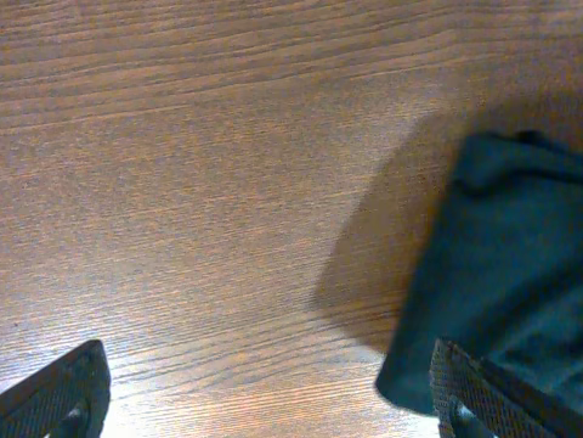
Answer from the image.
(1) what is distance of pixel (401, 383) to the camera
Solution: About 225mm from the camera.
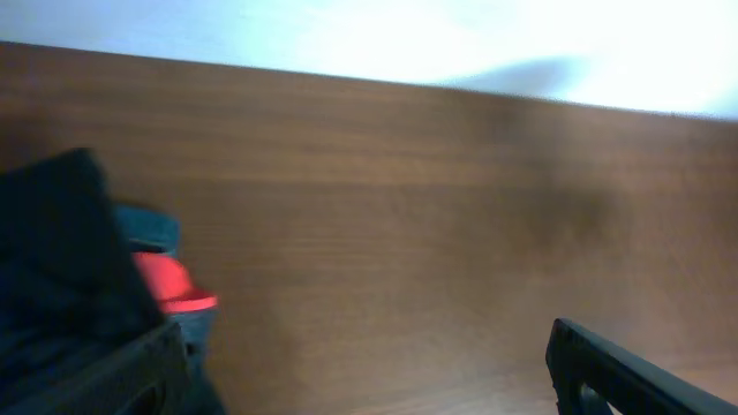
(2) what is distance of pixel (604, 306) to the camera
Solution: About 499mm from the camera.
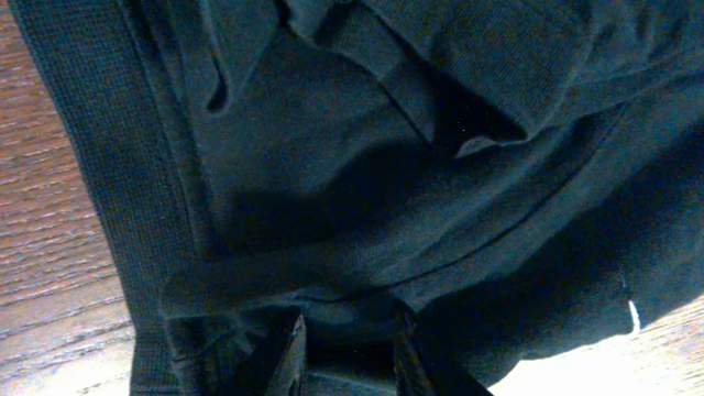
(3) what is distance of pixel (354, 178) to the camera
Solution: About 97mm from the camera.
